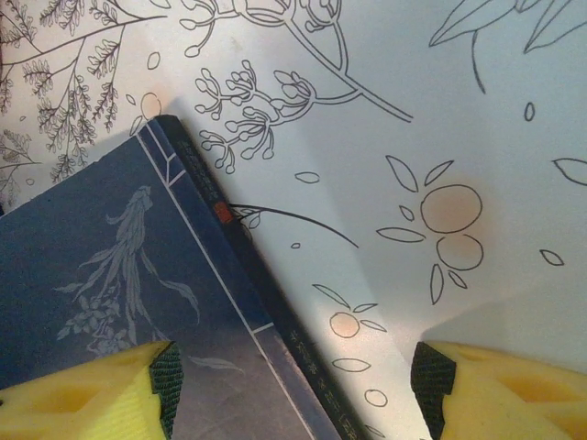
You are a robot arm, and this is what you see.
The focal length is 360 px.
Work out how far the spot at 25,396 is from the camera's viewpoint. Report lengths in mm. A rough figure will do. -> It's roughly 64 millimetres from the lens.
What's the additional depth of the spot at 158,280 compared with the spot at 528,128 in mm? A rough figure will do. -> 42 millimetres more distance.
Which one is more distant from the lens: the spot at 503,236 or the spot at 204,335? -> The spot at 204,335 is further away.
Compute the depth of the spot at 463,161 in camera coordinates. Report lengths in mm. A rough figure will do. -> Estimated at 76 millimetres.
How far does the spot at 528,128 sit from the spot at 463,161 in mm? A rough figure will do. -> roughly 13 millimetres
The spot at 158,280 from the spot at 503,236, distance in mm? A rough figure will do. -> 95 millimetres
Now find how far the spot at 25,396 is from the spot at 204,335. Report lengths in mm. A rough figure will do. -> Estimated: 49 millimetres.
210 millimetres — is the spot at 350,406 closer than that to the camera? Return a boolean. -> True
